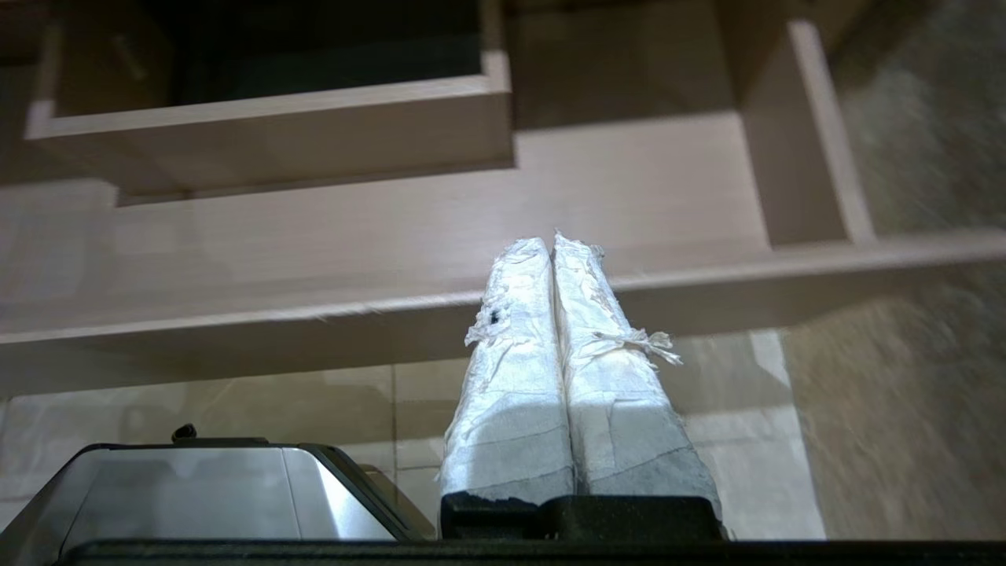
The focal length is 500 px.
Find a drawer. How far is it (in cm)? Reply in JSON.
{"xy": [396, 93], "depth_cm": 42.9}
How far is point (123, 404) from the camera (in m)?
0.742
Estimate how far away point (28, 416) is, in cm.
74.4
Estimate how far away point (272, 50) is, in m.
0.624
